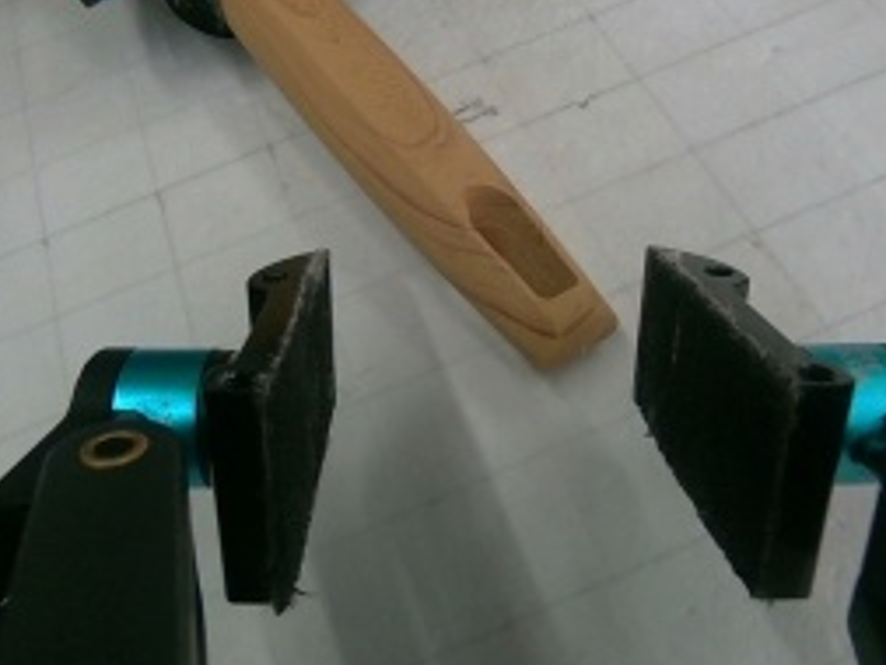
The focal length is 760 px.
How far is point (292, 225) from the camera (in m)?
0.143
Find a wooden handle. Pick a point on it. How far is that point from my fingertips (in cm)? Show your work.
Where the fingertips would meet: at (471, 326), depth ≈ 11.2 cm
Wooden handle: at (369, 110), depth ≈ 12.4 cm
Ahead = object depth - fingertip depth = 12.4 - 11.2 = 1.2 cm
Right of the fingertips ≈ -1.6 cm
Down from the fingertips ≈ -3.5 cm
Distance = √(ahead² + right² + down²) = √(1.2² + (-1.6)² + (-3.5)²) = 4.0 cm
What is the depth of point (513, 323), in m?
0.116
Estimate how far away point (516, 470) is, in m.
0.115
